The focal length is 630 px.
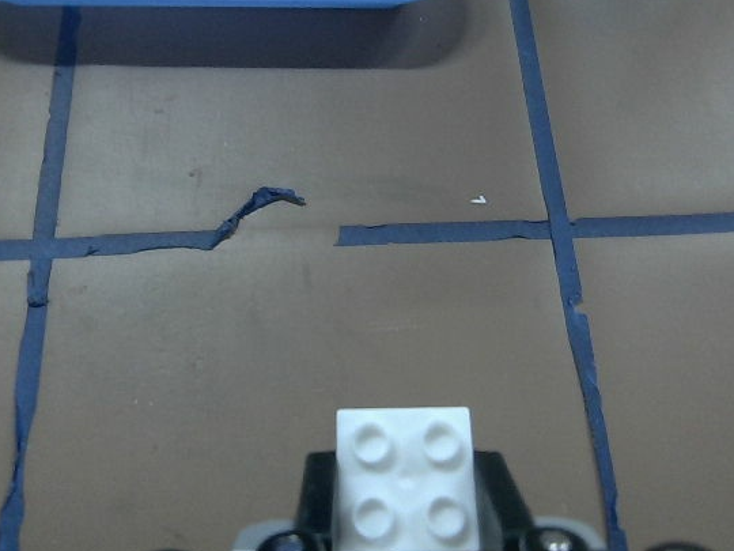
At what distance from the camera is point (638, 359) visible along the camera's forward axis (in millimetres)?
281

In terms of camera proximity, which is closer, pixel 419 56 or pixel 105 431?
pixel 105 431

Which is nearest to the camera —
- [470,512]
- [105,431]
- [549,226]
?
[470,512]

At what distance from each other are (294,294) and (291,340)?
0.070 feet

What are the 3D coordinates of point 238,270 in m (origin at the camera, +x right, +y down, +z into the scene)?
(-0.059, -0.002, 0.288)

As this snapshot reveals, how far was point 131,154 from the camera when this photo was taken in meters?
0.30

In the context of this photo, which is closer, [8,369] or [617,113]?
[8,369]

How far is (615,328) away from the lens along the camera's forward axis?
0.28 metres

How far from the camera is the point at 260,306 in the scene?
0.926ft

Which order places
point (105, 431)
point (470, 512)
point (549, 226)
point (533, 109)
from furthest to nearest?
point (533, 109) > point (549, 226) > point (105, 431) > point (470, 512)

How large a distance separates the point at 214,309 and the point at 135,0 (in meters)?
0.15

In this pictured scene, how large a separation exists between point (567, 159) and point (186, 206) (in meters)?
0.19

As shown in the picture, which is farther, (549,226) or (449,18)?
(449,18)

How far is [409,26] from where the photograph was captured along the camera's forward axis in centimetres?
33.5

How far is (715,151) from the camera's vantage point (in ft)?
1.04

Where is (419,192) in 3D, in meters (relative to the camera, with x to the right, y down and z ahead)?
(0.025, -0.040, 0.304)

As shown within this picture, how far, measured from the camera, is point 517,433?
26.9 centimetres

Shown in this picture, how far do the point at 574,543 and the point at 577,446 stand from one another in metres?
0.17

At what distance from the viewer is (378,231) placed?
0.30 meters

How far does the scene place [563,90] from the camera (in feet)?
1.07

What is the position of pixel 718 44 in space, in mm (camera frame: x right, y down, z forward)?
(189, -124, 339)

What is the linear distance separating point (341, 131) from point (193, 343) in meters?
0.12

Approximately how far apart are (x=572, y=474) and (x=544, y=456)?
1.3 cm
